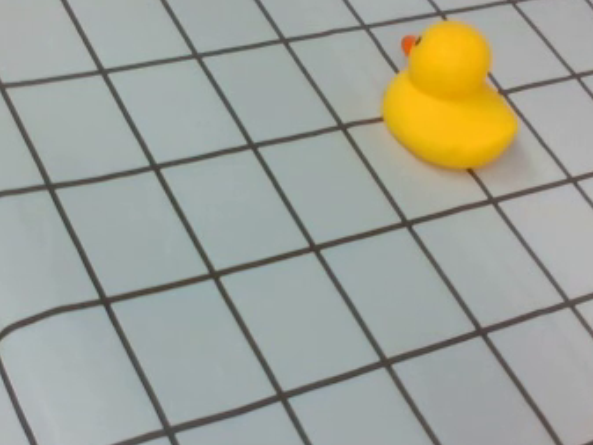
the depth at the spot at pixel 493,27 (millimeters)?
479 mm.
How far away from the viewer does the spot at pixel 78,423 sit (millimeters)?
303 mm.
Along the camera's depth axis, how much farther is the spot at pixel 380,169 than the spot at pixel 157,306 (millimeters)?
69 mm.
